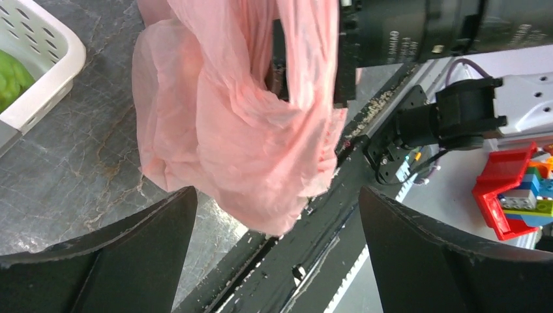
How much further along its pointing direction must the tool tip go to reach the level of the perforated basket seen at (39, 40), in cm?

10.5 centimeters

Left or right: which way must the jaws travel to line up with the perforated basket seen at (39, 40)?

left

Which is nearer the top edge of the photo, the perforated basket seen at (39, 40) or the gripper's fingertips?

the perforated basket seen at (39, 40)

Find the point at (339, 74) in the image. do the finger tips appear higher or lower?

lower

